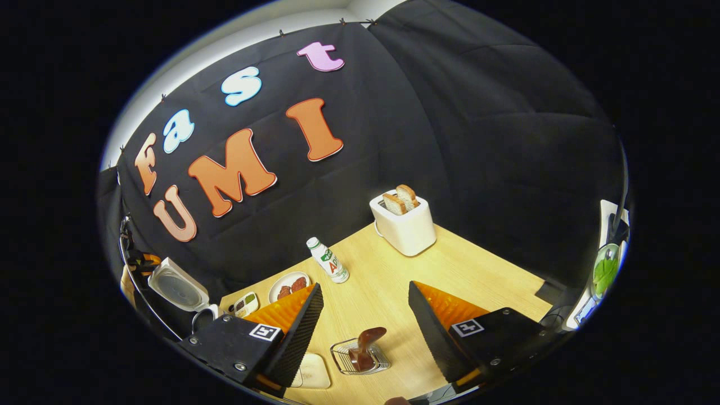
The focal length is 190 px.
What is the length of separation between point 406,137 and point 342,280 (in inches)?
30.29

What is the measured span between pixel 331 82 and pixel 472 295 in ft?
3.260

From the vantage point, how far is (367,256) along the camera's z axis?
576 millimetres

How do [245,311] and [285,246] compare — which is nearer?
[245,311]

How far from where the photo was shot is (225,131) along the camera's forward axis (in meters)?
0.536

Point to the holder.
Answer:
(360,357)

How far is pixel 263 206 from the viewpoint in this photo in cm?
69.9

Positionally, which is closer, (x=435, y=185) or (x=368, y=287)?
(x=368, y=287)

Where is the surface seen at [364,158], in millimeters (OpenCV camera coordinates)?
(2, -242, 786)

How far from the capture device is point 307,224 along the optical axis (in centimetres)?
79.0

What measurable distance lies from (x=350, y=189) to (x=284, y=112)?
19.40 inches

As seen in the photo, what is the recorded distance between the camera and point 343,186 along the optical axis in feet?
2.607

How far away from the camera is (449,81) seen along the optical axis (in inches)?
23.41

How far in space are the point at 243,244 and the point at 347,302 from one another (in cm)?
61.8

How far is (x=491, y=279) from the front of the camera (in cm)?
29.2

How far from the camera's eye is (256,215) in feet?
2.295

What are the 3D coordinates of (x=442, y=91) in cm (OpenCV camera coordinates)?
(39.4, -64.7, 66.2)

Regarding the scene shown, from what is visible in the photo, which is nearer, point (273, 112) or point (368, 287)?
point (368, 287)
